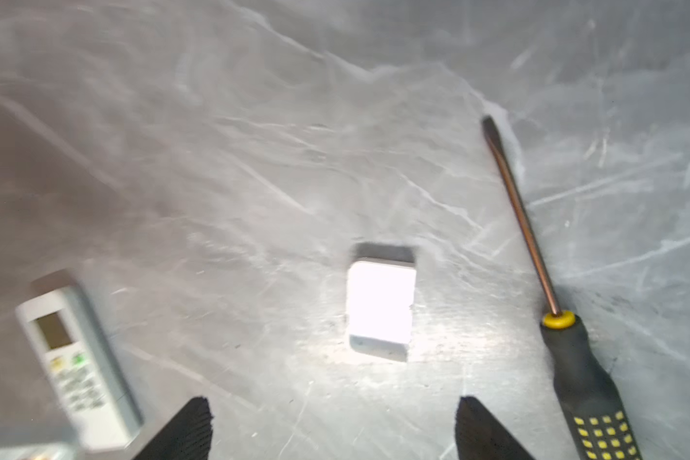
gripper tip distance to the small white battery cover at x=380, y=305 - 4.1in
the black-and-yellow-handled screwdriver depth from viewpoint - 6.2in
lateral move to align with the black-and-yellow-handled screwdriver - 4.8in right
